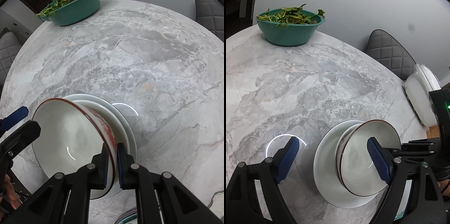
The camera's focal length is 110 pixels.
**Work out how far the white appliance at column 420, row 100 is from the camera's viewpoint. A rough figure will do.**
That's 45cm.

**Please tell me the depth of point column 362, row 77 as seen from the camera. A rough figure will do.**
That's 39cm.

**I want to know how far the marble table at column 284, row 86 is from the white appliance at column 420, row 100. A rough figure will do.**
approx 62cm

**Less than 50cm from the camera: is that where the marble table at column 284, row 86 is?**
Yes.

